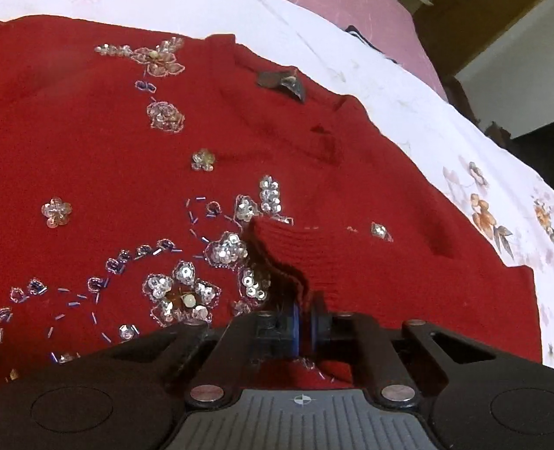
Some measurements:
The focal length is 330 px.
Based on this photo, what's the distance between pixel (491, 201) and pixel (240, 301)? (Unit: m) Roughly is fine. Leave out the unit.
0.36

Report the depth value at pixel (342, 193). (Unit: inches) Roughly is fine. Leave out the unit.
8

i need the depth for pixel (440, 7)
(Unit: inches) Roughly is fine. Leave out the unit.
86

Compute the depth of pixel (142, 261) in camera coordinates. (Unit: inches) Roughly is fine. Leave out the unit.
5

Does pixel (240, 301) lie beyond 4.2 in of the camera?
Yes.

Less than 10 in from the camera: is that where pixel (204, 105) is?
Yes.

